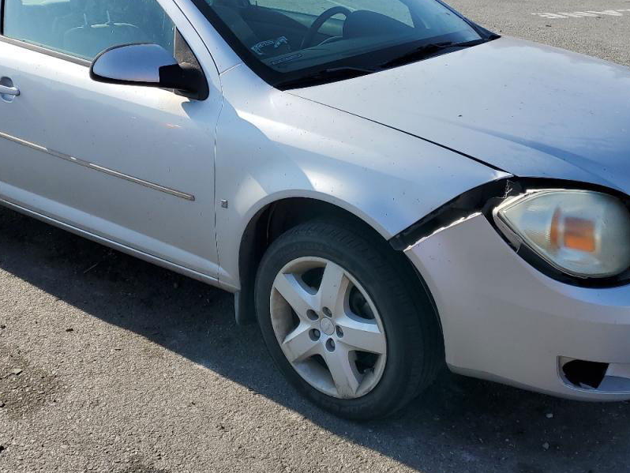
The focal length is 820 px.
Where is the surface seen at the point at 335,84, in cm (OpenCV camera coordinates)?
(8, -56, 298)

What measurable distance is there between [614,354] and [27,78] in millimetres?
2643

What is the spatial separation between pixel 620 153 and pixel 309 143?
0.98m

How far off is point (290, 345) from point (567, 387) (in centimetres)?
96

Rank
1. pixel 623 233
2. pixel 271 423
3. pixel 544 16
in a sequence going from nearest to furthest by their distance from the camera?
1. pixel 623 233
2. pixel 271 423
3. pixel 544 16

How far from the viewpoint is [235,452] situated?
2814mm

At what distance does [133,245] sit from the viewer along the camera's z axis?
11.3ft

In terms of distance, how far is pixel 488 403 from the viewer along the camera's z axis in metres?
3.04

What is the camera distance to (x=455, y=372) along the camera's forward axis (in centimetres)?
273

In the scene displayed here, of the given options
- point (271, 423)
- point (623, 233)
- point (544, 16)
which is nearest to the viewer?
point (623, 233)

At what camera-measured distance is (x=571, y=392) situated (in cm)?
252

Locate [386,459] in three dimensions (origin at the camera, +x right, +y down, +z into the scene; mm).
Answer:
(236, 735, 2772)

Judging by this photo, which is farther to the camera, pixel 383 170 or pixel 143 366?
pixel 143 366

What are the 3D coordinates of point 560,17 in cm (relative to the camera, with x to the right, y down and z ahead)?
(364, -323, 1207)

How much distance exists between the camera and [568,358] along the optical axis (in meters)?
2.45

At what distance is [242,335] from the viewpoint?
3550 millimetres

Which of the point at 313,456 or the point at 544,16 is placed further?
the point at 544,16

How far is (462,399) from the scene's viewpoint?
121 inches

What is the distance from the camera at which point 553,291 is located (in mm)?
2384

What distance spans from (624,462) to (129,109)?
218 centimetres

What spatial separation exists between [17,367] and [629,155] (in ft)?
8.00

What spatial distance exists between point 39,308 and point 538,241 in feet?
7.90
